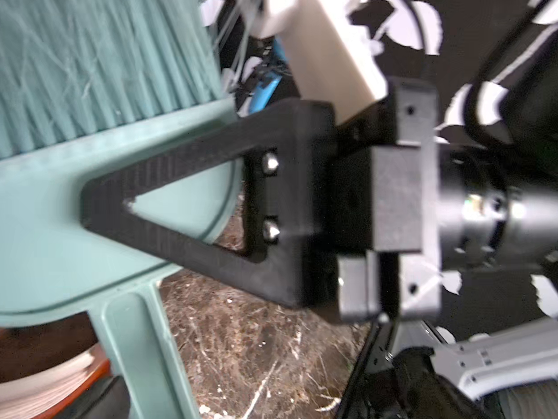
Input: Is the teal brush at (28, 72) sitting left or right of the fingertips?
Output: left
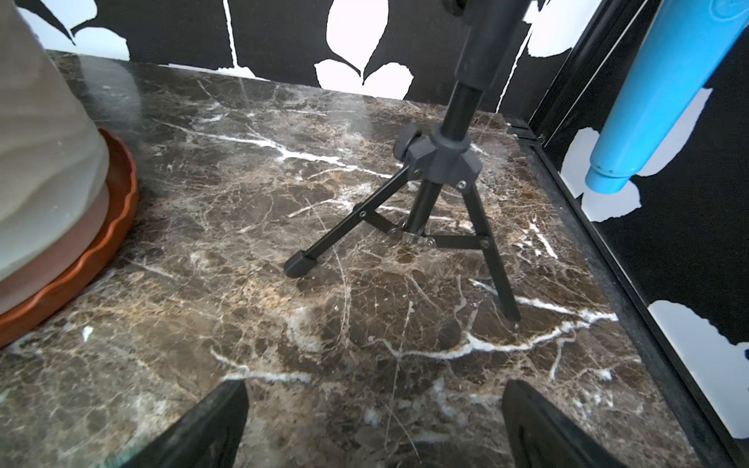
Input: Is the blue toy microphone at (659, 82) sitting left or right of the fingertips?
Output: right
